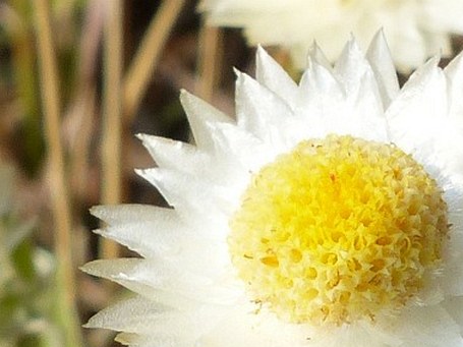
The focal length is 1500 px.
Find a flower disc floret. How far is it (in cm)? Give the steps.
Location: (338, 231)
Endpoints: (232, 259), (444, 203)
Span in the image = sqrt((444 - 232)^2 + (259 - 203)^2) = 219 px
Physical span ≈ 1.0 cm
Distance from the camera = focal length * physical span / span in the image = 1500 * 1.0 / 219 = 6.8 cm
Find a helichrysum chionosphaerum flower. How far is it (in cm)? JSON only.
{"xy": [346, 256], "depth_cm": 6.9}
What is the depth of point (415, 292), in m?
0.071
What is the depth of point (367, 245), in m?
0.069
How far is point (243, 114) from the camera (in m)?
0.076
